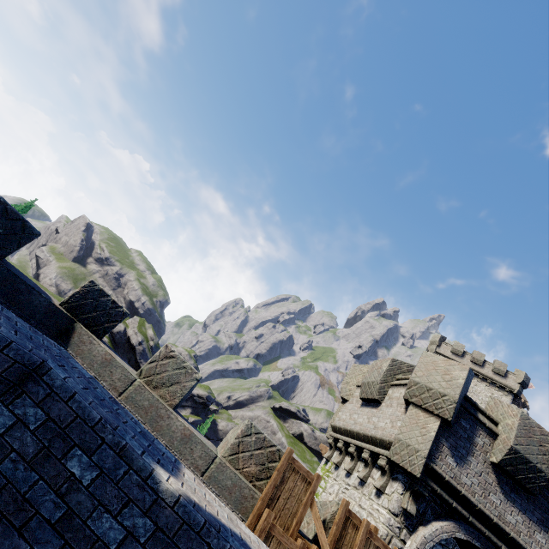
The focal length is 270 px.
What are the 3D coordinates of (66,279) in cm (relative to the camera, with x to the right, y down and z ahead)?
(-5182, 118, 6838)

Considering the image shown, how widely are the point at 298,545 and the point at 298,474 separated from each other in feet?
4.10

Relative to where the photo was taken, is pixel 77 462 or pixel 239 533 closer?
pixel 77 462

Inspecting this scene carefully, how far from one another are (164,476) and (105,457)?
0.66 m

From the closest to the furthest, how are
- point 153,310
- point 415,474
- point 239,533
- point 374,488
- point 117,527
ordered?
1. point 117,527
2. point 239,533
3. point 415,474
4. point 374,488
5. point 153,310

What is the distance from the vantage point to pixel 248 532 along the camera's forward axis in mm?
3615

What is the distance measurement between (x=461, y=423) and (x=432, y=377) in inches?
57.8

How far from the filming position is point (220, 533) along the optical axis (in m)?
2.96

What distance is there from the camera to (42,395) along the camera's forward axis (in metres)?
3.07

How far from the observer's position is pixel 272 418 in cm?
6531

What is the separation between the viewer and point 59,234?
260 feet

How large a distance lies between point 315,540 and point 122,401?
5711mm

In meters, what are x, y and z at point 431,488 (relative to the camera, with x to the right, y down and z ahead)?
(4.32, 5.91, 7.57)

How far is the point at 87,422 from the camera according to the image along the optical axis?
3059 mm

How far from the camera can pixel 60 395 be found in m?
3.10

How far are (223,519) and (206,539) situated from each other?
0.44m

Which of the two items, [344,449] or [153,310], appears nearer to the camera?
[344,449]

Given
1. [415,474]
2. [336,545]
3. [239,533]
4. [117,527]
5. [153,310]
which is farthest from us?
[153,310]

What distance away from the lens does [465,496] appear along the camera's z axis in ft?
24.7

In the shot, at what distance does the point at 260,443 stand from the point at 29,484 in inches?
209

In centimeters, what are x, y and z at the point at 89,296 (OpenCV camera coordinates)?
(-488, 58, 724)

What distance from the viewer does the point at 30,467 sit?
282 centimetres
